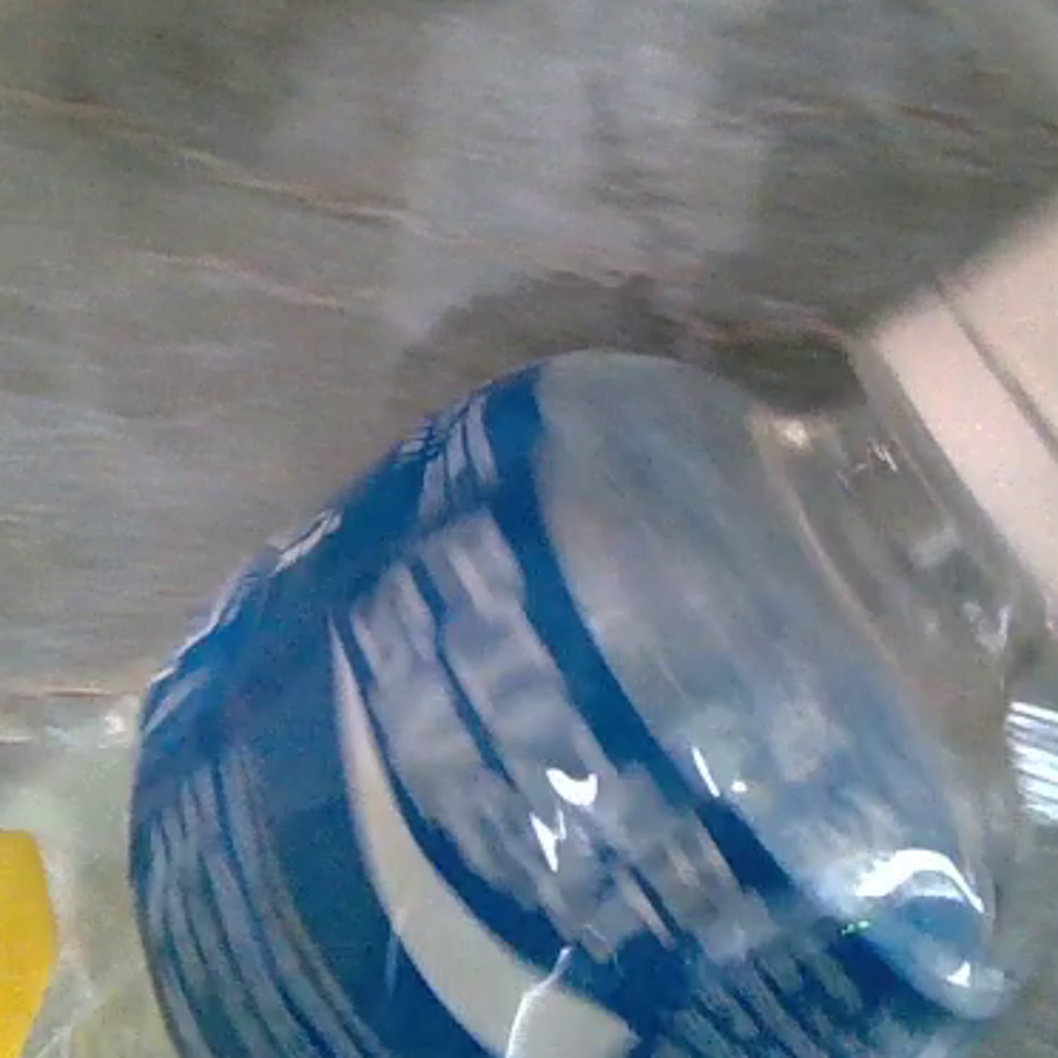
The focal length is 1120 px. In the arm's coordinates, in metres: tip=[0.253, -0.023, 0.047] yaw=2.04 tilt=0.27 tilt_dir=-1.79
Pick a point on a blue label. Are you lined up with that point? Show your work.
Blue label: at (516, 868)
Spot straight below the gripper: (571, 857)
Error right in the picture ≈ 0.000 m
Error up in the picture ≈ 0.011 m
Picture right, in the arm's axes = (cos(yaw), sin(yaw)) = (cos(2.04), sin(2.04)) = (-0.452, 0.892)
Picture up, in the arm's axes = (-sin(yaw), cos(yaw)) = (-0.892, -0.452)
Move = error right · picture right + error up · picture up = 0.000 · (-0.452, 0.892) + 0.011 · (-0.892, -0.452) = (-0.010, -0.005) m
Goal = tip + move = (0.253, -0.023) + (-0.010, -0.005) = (0.243, -0.028) m
Distance to move = √((-0.010)² + (-0.005)²) = 0.011 m
Lined up (within 0.02 m)? 0.011 < 0.02, so yes
